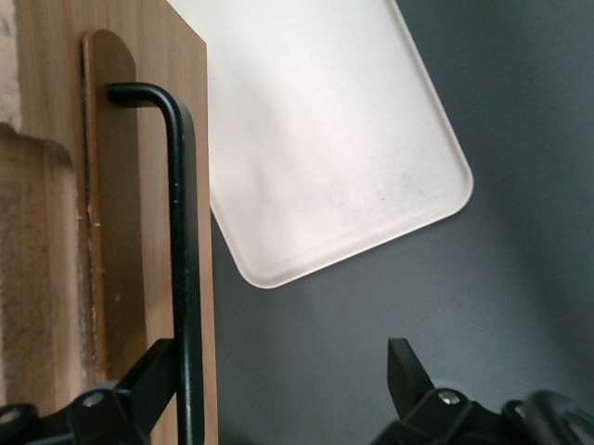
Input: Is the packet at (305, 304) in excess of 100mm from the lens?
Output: This image doesn't seem to have a packet in it.
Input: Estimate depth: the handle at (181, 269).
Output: 138mm
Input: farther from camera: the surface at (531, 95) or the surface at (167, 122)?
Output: the surface at (531, 95)
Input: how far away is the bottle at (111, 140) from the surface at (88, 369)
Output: No bottle in view, so I can't say.
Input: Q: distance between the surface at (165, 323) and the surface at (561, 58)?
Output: 428mm
